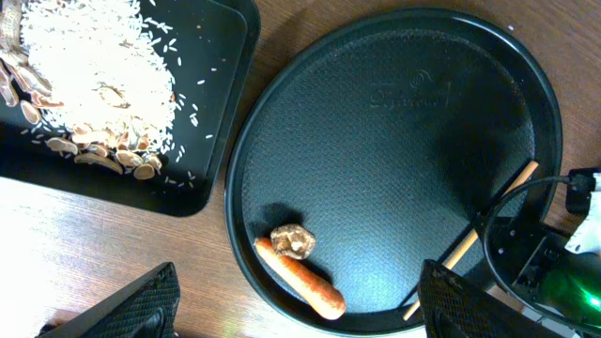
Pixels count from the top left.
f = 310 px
How much further along its pointing direction must the tool tip go to reach the level of the round tray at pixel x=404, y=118?
Answer:
Along where the gripper points, the separation between its tips and the round tray is 0.226 meters.
left/right distance from the fingertips to the round tray
Answer:
For the fingers to line up with the round tray, the hand should shift 0.104 meters right.
Am I, at my fingertips, closer than 0.2 meters to the carrot? Return a boolean.
Answer:
false
